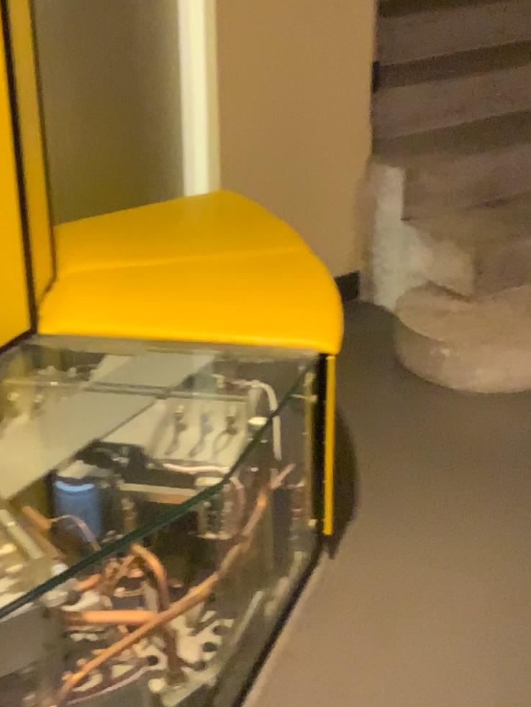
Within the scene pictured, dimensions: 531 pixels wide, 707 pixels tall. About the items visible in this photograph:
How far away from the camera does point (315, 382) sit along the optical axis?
90.2 inches

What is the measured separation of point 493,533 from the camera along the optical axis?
2.49 m

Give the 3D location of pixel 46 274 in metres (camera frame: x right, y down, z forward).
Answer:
(-0.47, -0.17, 2.43)

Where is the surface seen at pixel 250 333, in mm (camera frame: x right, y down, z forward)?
(-28, -38, 2232)

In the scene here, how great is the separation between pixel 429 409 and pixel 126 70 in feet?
3.96

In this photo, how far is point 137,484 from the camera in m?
1.91

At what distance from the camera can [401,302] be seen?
321cm

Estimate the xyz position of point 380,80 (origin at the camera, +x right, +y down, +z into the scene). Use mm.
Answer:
(378, -895, 3758)

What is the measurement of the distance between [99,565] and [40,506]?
15 cm

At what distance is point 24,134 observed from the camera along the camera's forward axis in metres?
2.08

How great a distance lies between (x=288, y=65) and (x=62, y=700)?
79.0 inches

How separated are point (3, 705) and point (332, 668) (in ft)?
2.31

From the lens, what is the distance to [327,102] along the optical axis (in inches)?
129

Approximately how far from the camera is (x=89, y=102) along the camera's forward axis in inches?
119

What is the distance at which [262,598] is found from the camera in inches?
85.4

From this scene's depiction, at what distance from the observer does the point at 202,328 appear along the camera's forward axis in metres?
2.24
